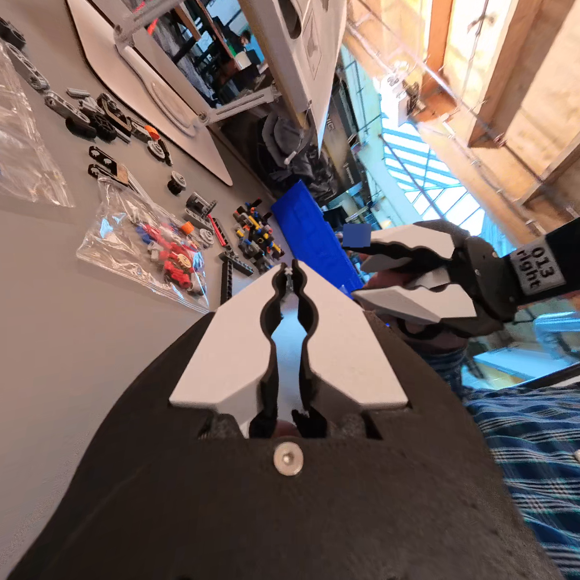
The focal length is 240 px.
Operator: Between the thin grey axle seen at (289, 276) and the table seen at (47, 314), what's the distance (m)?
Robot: 0.108m
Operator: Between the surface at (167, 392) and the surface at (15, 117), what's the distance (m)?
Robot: 0.175m
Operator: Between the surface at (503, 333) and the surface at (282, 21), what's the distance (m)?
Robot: 6.452m
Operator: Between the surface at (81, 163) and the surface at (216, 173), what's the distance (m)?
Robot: 0.247m
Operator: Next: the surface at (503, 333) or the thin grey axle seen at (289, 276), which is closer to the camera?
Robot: the thin grey axle seen at (289, 276)
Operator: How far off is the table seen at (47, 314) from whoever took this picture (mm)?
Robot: 105mm
